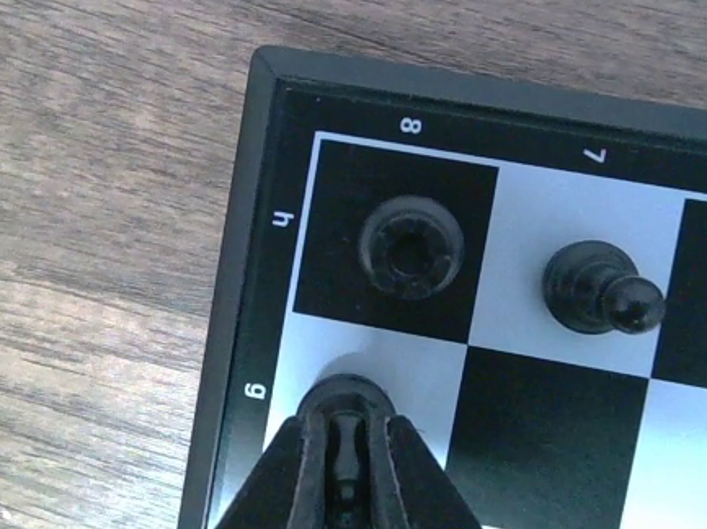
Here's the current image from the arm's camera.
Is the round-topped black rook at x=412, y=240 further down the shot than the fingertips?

No.

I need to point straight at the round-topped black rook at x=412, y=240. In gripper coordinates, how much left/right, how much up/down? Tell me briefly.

Move 0.011 m right and 0.024 m up.

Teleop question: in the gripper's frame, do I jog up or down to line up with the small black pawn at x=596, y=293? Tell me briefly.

Go up.

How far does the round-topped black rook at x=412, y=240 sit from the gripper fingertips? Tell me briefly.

roughly 0.035 m

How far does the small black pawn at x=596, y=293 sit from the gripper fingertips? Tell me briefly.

roughly 0.045 m

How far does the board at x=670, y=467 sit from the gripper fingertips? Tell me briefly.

roughly 0.059 m

